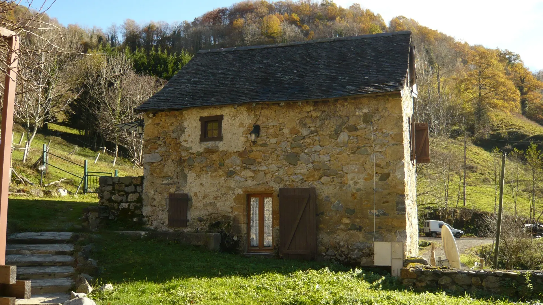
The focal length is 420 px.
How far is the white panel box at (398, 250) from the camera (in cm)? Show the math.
Opposite edges: (397, 241), (397, 258)
Physical size ≈ 37.4 cm
Apparent size = 258 − 241 = 17 px
Depth = focal length × physical size / apparent size = 420 × 37.4 / 17 = 924.0 cm
